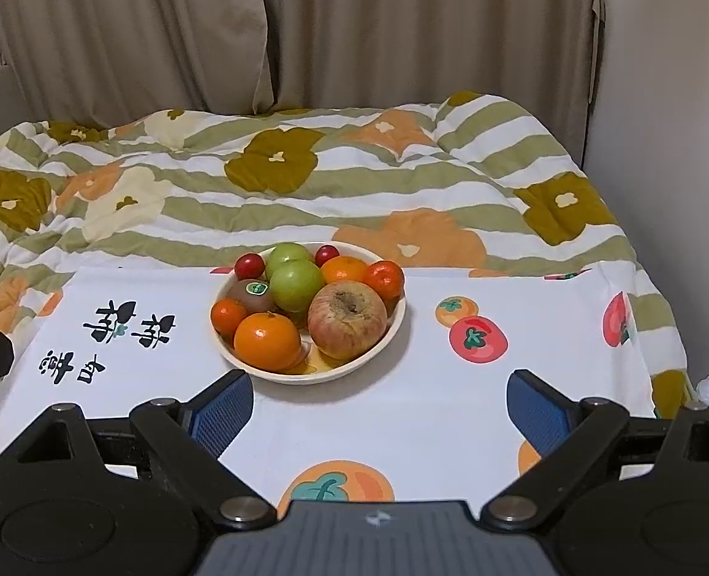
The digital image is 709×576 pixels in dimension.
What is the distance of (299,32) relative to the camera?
123.0cm

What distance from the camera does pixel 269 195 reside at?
3.371 feet

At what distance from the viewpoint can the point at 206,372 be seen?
439 mm

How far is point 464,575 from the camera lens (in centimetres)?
4.5

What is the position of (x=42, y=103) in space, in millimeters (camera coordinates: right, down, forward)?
(-1267, -717, 1412)

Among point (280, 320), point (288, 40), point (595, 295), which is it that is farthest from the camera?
point (288, 40)

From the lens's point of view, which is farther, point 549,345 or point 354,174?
point 354,174

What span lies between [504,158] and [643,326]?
1.960 ft

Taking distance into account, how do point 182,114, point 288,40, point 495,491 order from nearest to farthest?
point 495,491
point 288,40
point 182,114

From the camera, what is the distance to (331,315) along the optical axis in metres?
0.396

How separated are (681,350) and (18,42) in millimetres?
2200

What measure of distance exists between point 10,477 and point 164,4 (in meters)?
1.581

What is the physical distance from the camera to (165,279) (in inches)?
21.75

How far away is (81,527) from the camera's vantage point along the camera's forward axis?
0.157 feet

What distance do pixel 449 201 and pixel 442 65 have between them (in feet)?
2.222

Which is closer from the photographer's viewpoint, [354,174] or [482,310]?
[482,310]

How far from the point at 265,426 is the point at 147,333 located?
19.3cm

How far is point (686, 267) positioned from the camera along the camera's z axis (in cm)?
85.8

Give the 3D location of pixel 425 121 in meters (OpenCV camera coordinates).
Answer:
(0.208, -0.492, 1.277)

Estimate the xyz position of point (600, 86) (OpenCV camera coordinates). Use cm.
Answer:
(78.2, -63.9, 120.5)

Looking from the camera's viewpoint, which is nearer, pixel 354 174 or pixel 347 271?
pixel 347 271

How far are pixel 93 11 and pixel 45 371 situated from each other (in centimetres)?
141.6

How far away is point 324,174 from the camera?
100.3 cm
